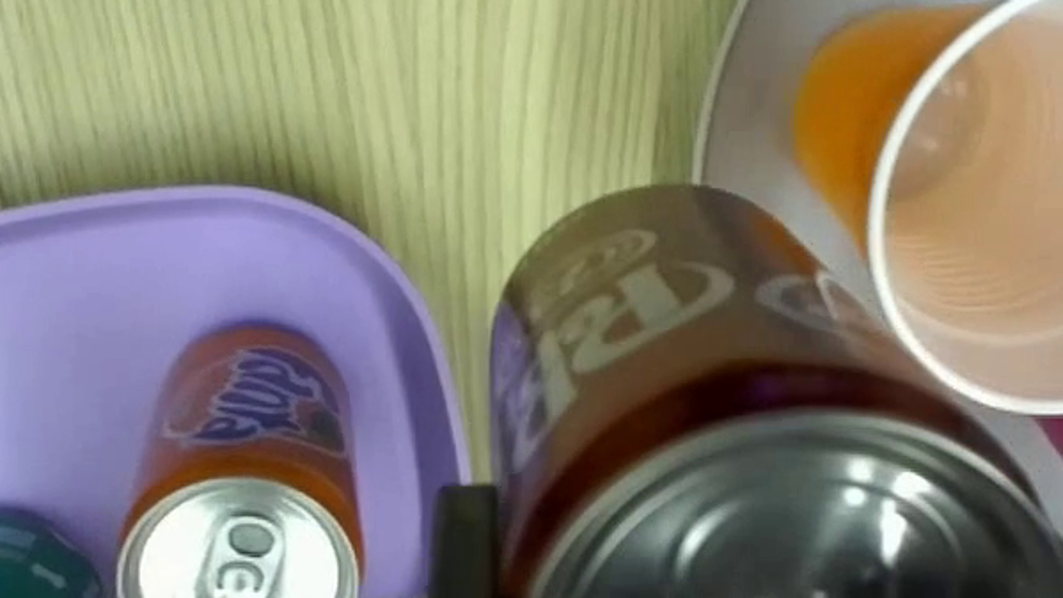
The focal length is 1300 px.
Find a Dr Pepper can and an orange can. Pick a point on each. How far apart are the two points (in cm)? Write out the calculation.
Dr Pepper can: pixel (790, 574), depth ≈ 12.8 cm
Orange can: pixel (236, 574), depth ≈ 29.4 cm
Difference in the image plane ≈ 8.7 cm
Depth difference = 29.4 - 12.8 = 16.6 cm
Straight-line distance = √(difference in the image plane² + depth difference²) = √(8.7² + 16.6²) = 18.7 cm
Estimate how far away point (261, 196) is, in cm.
35.9
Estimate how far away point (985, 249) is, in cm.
35.5
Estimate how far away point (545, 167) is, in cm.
37.7
